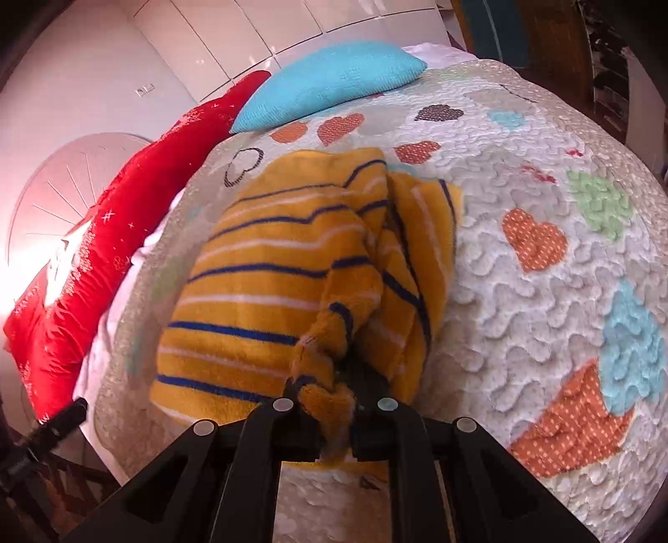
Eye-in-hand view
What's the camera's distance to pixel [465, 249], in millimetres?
169 mm
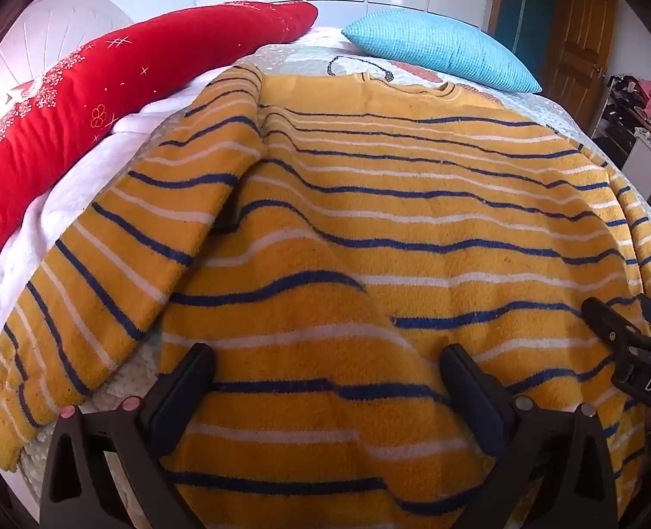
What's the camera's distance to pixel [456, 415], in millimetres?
78 mm
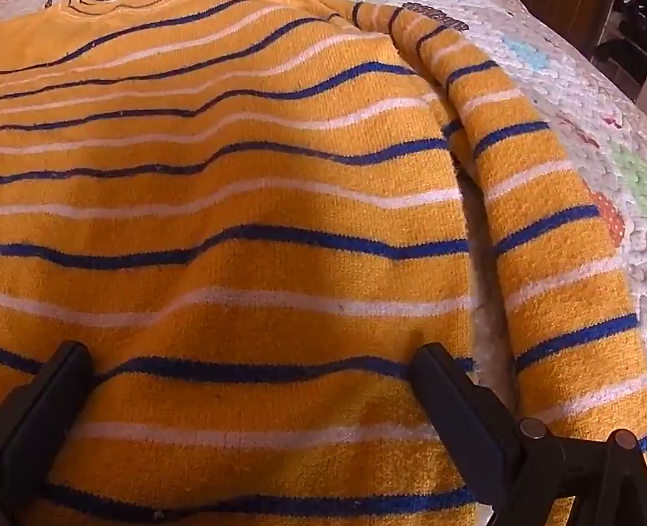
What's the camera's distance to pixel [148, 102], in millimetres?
164 mm
